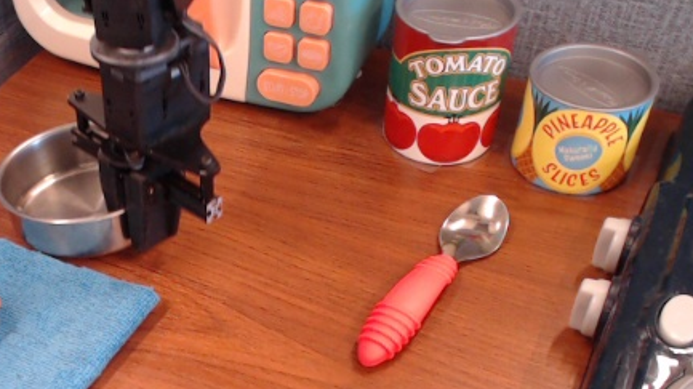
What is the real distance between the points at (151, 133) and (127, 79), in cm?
2.9
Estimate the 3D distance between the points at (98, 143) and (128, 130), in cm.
4.2
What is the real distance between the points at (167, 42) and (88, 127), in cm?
8.5
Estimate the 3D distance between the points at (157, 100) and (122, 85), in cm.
1.7
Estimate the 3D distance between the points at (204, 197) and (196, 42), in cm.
7.1
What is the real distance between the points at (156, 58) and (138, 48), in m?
0.009
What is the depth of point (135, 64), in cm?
42.4
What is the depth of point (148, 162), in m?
0.48
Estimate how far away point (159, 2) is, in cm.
41.9
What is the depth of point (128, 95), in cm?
44.1
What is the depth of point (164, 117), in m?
0.46
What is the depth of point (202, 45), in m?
0.45
